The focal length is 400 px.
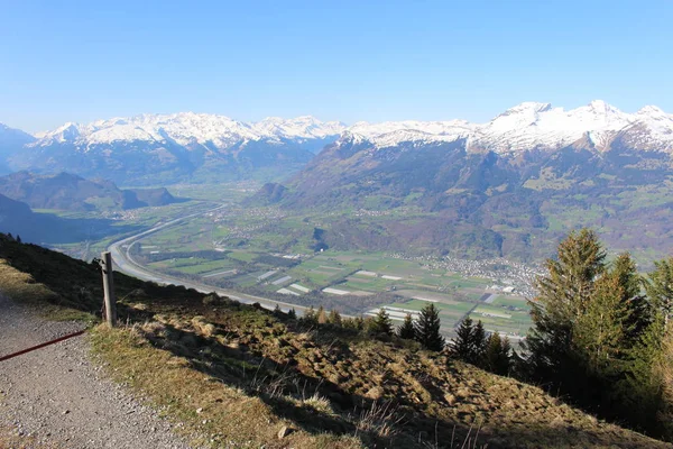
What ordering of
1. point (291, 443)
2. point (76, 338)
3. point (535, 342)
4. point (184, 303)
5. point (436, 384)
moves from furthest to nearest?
1. point (535, 342)
2. point (184, 303)
3. point (436, 384)
4. point (76, 338)
5. point (291, 443)

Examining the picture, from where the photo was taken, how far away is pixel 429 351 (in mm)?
17953

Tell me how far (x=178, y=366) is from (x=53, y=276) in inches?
506

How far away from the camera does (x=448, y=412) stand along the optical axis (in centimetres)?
1243

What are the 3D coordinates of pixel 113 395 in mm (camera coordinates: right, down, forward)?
(-4624, 3552, 8289)

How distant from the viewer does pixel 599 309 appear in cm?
2023

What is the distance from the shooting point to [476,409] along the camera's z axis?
13.0 metres

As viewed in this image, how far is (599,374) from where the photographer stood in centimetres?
2017

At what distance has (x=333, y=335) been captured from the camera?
677 inches

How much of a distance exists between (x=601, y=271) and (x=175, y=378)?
2348 cm

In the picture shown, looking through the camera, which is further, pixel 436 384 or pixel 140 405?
pixel 436 384

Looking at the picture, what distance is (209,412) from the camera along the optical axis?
24.8 ft

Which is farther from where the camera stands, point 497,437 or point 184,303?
point 184,303

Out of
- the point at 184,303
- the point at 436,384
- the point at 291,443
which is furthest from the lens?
the point at 184,303

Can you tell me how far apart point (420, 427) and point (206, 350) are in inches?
250

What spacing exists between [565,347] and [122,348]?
22.2m

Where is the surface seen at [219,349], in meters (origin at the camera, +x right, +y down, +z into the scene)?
(-3.67, 3.92, 12.50)

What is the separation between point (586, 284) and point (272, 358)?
1964 cm

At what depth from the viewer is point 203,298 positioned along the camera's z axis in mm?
19141

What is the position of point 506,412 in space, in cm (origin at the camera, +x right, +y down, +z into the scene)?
(565, 624, 1327)

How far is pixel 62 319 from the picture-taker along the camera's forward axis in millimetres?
11891

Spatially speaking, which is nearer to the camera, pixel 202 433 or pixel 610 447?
pixel 202 433

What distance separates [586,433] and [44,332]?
1631cm
